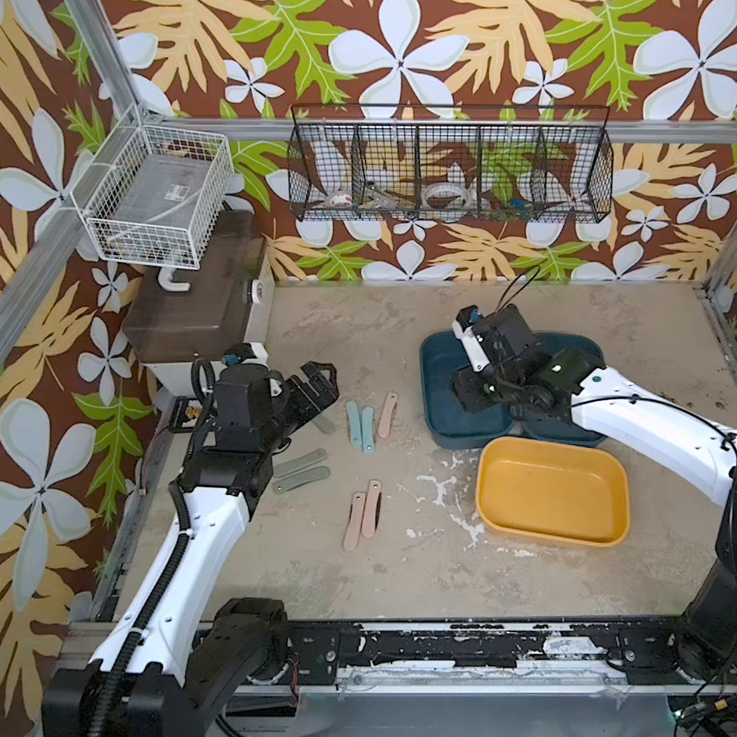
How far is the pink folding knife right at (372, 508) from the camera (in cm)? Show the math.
True size ≈ 10.0 cm
Edges: (368, 538), (377, 478)
Size in the image = √((377 − 368)² + (538 − 478)²) = 61 px
Focal length ≈ 520 px
Depth = focal length × true size ÷ size in the image = 520 × 10.0 ÷ 61 = 85.2 cm
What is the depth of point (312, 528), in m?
0.88
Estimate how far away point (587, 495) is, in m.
0.91
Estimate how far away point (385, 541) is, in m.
0.86
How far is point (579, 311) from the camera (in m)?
1.19
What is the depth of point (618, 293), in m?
1.22
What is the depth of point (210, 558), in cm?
49.3
